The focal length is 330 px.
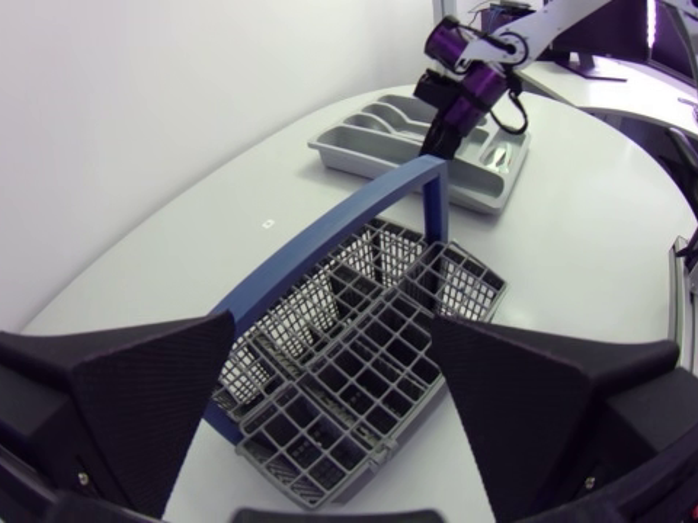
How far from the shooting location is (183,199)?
610 millimetres

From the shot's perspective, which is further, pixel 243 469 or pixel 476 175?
pixel 476 175

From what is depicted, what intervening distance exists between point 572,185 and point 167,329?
0.629 meters

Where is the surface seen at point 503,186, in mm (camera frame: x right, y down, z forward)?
(240, -112, 460)

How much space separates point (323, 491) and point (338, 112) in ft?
2.702

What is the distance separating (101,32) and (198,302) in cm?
50.9

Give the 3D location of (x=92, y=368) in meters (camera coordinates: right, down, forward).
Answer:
(-0.043, 0.019, 0.041)

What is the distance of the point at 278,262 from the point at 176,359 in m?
0.086

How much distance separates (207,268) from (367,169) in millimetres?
306

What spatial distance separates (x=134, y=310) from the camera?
16.69 inches

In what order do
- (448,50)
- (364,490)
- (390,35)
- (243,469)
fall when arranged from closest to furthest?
(364,490)
(243,469)
(448,50)
(390,35)

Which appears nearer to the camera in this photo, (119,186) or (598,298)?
(598,298)

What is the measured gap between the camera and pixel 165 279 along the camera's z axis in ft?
1.515

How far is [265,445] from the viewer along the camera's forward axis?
0.614 ft

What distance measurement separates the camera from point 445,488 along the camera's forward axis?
0.237 m

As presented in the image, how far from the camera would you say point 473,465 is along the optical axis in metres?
0.248

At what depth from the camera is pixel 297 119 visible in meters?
0.813

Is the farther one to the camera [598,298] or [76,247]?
[76,247]

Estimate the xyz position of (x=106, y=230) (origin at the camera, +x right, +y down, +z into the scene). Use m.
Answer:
(-0.488, -0.054, 0.533)

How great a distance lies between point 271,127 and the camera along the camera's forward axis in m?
0.756

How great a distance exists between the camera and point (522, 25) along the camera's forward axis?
0.971ft

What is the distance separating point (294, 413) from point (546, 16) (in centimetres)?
50.6

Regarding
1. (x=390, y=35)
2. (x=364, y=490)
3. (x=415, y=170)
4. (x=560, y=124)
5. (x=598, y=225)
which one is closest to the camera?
(x=415, y=170)
